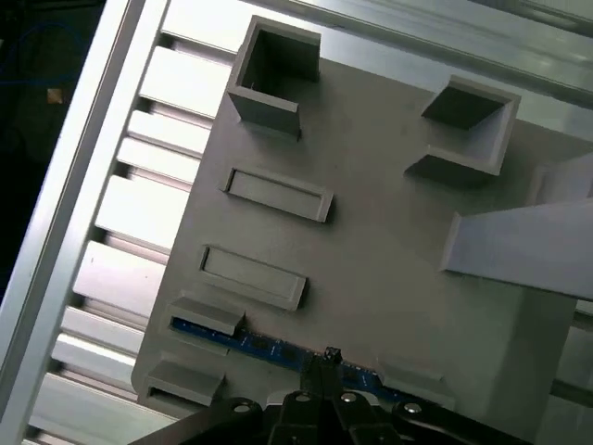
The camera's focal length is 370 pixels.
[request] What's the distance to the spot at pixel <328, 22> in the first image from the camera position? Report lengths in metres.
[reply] Around 0.211 m.
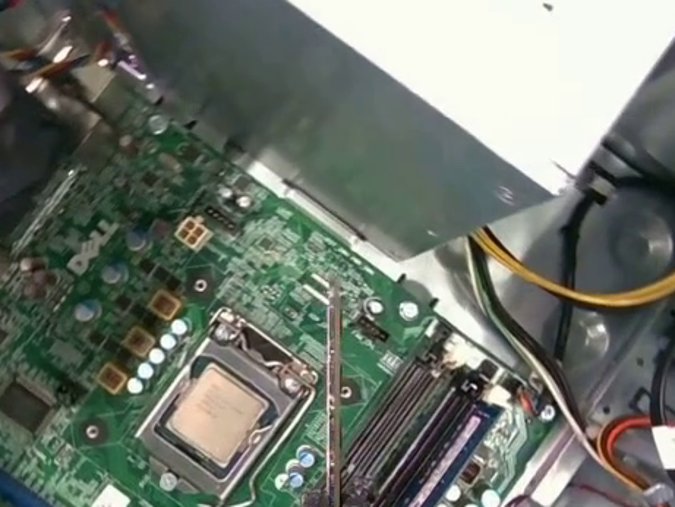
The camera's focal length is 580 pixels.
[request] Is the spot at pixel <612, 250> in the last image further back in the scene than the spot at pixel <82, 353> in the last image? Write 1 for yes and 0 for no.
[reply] 1
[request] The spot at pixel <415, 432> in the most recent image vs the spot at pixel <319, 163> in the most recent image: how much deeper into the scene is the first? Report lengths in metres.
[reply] By about 0.039 m.
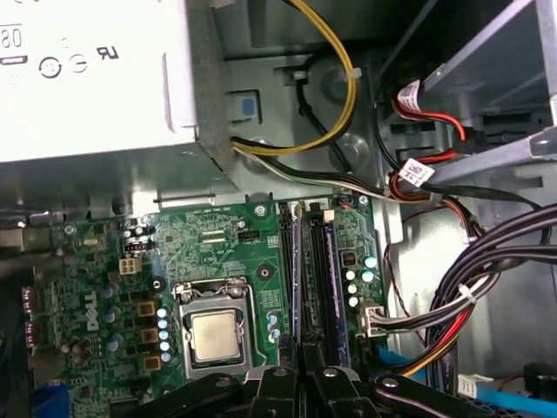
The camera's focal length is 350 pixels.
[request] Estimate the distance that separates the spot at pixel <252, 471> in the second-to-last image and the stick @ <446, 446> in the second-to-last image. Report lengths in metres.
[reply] Somewhere around 0.079 m.
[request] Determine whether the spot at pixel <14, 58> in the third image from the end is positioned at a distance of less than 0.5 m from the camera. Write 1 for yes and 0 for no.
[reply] 0
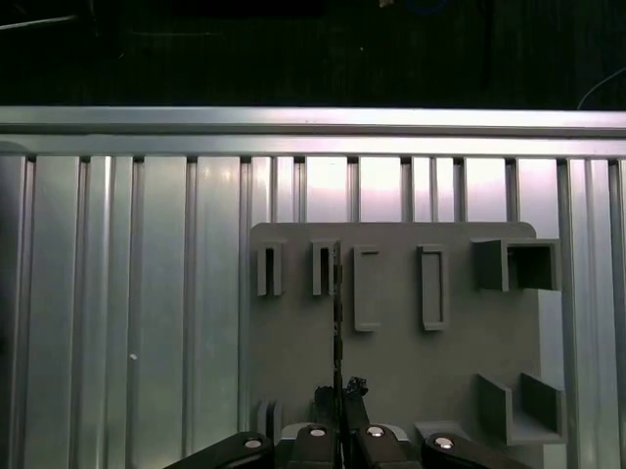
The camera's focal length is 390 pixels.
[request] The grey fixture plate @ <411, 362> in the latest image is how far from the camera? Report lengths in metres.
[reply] Close to 0.273 m.
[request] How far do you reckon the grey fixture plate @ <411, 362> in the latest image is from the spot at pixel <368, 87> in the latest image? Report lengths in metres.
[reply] It's about 1.010 m.
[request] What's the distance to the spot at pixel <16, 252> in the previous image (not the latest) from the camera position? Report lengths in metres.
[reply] About 0.206 m.
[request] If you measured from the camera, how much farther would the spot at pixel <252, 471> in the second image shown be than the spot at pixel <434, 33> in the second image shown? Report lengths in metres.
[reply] The spot at pixel <252, 471> in the second image shown is 0.122 m farther back.
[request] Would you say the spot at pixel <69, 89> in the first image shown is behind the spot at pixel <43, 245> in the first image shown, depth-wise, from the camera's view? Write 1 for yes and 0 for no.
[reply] 1
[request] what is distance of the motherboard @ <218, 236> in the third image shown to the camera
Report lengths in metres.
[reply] I'd say 0.240 m.
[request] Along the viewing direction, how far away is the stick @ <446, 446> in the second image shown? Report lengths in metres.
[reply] 0.228 m or so.
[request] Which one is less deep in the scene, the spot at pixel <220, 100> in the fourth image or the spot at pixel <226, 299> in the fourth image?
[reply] Looks like the spot at pixel <226, 299> in the fourth image.
